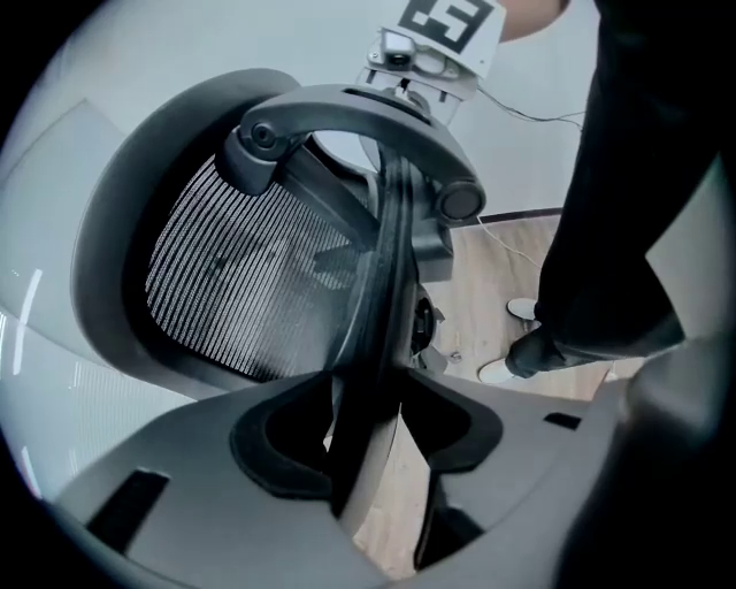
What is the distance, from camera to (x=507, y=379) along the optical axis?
72.3 cm
